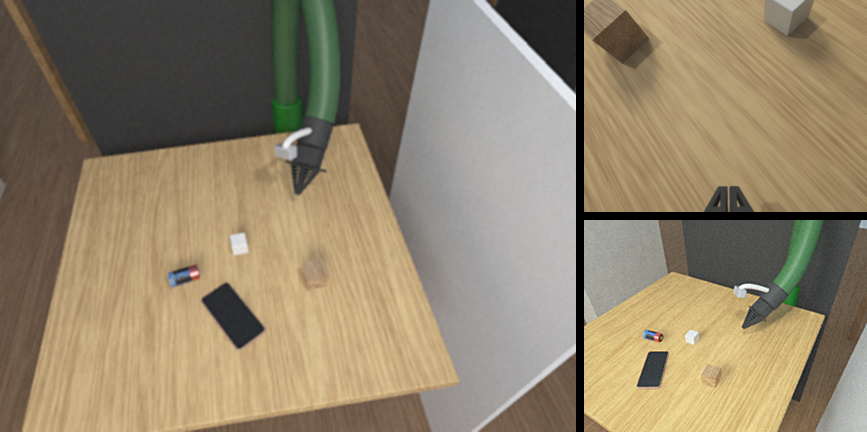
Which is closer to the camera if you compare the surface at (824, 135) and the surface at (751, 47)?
Should be the surface at (824, 135).

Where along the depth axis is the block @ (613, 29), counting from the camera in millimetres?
Approximately 183 mm.

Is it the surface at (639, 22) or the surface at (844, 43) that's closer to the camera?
Pretty sure it's the surface at (844, 43).

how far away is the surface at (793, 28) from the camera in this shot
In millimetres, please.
Close to 189 mm.

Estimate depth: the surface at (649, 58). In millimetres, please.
Approximately 211 mm.

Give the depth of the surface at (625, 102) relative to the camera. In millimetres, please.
198 mm from the camera.

